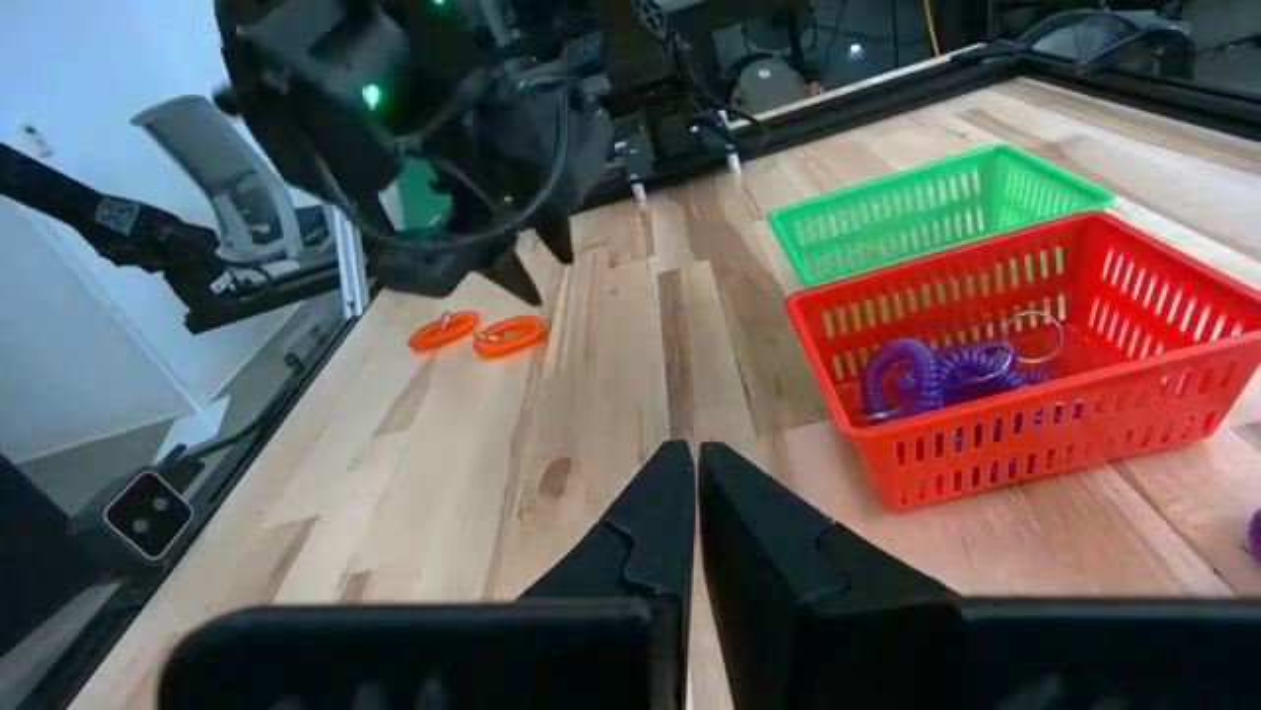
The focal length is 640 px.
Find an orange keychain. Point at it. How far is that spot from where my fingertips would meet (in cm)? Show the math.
Where the fingertips would meet: at (697, 466), depth ≈ 10.9 cm
Orange keychain: at (515, 334), depth ≈ 51.3 cm
Forward = object depth - fingertip depth = 51.3 - 10.9 = 40.4 cm
Right of the fingertips ≈ -10.7 cm
Down from the fingertips ≈ -3.7 cm
Distance = sqrt(forward^2 + right^2 + down^2) = sqrt(40.4^2 + (-10.7)^2 + (-3.7)^2) = 42.0 cm
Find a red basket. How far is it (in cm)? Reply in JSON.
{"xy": [1153, 365], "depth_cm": 21.9}
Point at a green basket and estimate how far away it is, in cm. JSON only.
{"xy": [982, 194], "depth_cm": 39.6}
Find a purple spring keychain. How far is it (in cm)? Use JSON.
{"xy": [966, 373], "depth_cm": 28.0}
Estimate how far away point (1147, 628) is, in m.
0.034
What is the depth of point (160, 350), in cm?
223.2
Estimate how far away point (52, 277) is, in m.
2.044
